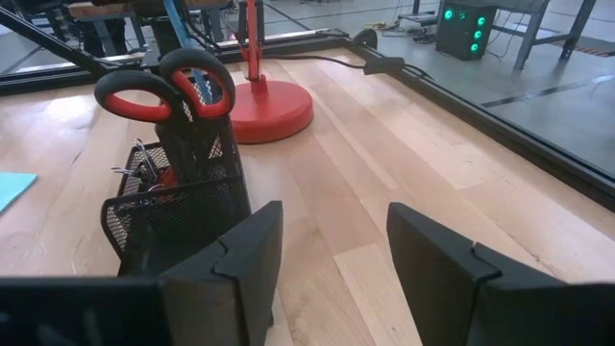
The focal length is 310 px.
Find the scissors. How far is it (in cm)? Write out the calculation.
Pixel: (169, 86)
Edge pixels: (96, 99), (230, 77)
Size in pixels = √((230 - 96)² + (99 - 77)²) = 136 px
Actual size ≈ 7.3 cm
Distance = focal length · actual size / size in pixels = 310 · 7.3 / 136 = 16.6 cm
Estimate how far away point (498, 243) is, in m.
0.243
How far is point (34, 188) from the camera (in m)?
0.332
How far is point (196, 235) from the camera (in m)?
0.260
